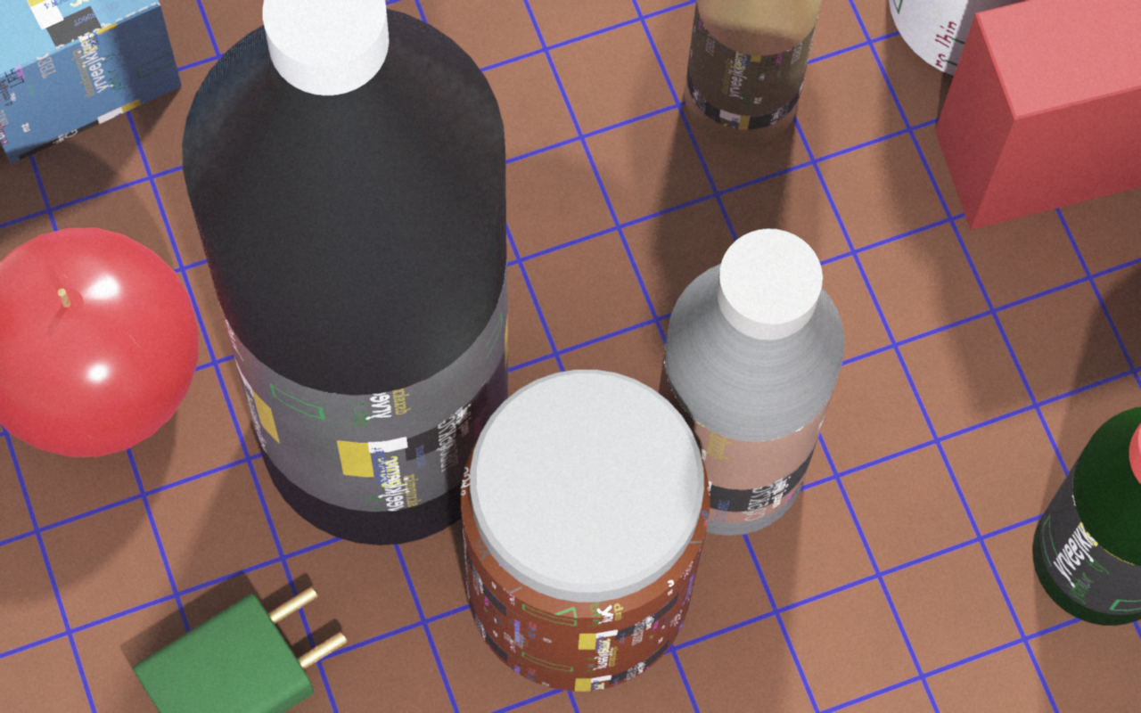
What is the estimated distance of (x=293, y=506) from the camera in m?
0.925

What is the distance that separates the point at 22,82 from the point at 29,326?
0.100 m

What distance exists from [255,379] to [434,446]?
0.215 ft

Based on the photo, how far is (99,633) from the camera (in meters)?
0.913

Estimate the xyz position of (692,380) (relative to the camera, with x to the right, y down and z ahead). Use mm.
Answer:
(37, 7, 817)

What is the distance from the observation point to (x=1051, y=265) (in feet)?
3.175

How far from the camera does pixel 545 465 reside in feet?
2.652

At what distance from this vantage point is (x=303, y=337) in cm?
74.1

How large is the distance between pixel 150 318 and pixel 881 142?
0.923ft

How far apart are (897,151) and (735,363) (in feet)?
0.690

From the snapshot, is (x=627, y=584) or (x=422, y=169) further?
(x=627, y=584)

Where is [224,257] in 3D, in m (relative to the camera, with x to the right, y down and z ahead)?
(-0.093, -0.027, 0.718)

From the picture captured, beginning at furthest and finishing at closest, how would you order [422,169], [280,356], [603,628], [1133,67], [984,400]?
[984,400] > [1133,67] > [603,628] > [280,356] > [422,169]

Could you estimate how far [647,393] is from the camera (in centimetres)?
81.7

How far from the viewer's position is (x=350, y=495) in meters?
0.874

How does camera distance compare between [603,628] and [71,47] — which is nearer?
[603,628]

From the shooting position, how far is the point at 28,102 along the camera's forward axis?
0.940 m

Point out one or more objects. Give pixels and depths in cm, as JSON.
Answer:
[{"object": "jar", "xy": [583, 528], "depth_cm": 80.2}]
